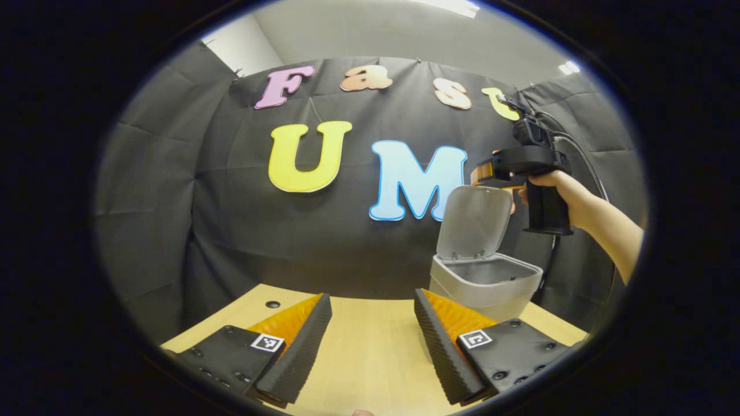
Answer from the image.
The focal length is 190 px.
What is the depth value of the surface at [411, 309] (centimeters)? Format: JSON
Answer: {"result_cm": 61.1}
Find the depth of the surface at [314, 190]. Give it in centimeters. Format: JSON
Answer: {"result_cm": 67.6}
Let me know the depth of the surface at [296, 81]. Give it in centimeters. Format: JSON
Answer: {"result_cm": 69.9}
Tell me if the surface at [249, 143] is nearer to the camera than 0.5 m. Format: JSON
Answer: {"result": false}
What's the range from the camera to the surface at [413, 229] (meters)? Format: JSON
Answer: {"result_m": 0.691}
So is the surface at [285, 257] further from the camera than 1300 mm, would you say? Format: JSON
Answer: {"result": false}
